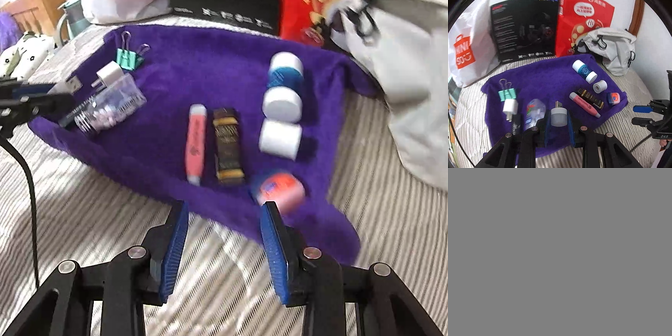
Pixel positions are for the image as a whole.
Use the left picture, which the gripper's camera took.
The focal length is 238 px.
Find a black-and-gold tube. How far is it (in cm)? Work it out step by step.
Pixel: (227, 151)
Edge pixels: (215, 148), (241, 146)
Size in the image = √((241 − 215)² + (148 − 146)²) = 26 px
Physical size ≈ 2.3 cm
Distance from the camera = focal length × physical size ÷ size in the image = 238 × 2.3 ÷ 26 = 21.1 cm
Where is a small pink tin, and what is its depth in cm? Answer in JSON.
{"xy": [279, 187], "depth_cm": 16.6}
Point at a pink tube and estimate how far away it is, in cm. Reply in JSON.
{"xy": [196, 149], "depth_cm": 20.9}
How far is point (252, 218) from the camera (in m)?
0.15
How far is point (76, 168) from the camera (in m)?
0.23
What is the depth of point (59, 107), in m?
0.16
